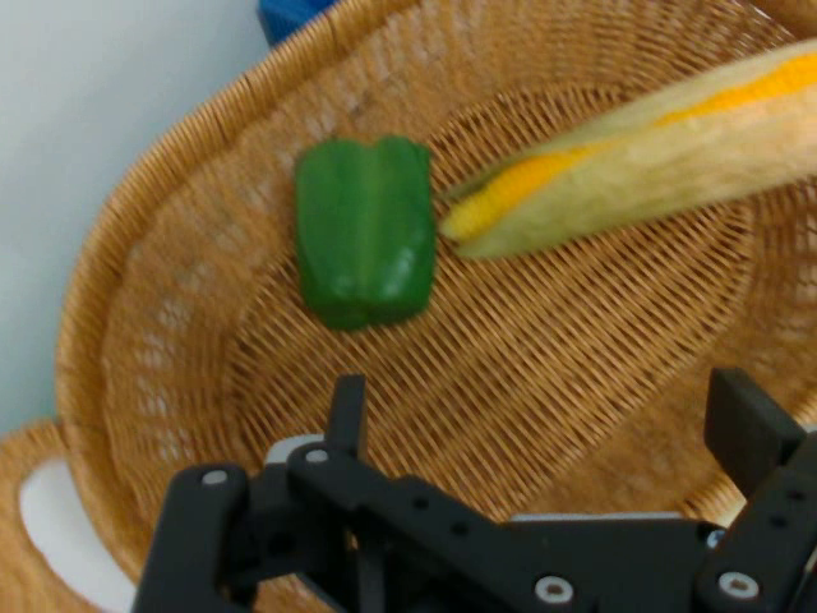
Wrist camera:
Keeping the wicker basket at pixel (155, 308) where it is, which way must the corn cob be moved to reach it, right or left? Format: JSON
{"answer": "left"}
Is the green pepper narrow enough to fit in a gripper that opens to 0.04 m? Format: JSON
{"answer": false}
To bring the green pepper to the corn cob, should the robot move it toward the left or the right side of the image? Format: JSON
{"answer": "right"}
